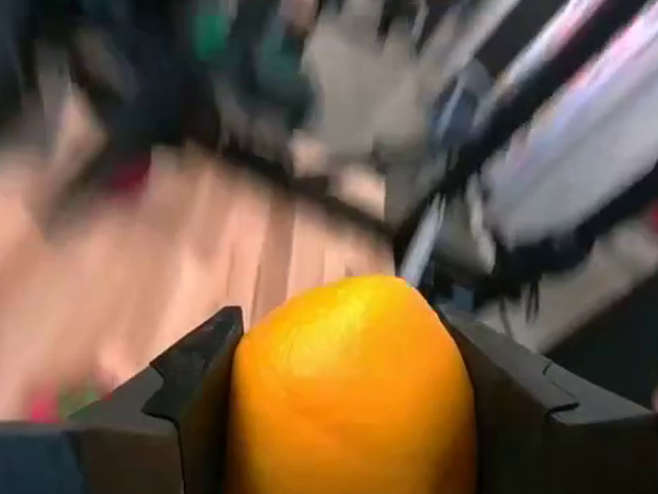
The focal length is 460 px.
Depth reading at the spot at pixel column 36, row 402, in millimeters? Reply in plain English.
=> 343mm, roughly.
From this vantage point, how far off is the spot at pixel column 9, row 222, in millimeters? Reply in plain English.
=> It's about 430mm away.
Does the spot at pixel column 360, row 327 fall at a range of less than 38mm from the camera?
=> no
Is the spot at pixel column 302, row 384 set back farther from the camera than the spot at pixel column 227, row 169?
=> no
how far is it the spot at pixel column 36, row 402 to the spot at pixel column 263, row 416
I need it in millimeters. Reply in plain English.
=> Best guess: 362mm.
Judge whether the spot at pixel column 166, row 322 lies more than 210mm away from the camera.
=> yes
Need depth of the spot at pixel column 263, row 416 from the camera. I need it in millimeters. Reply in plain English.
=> Depth: 73mm.
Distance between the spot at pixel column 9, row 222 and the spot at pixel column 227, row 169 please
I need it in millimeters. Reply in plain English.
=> approx 316mm
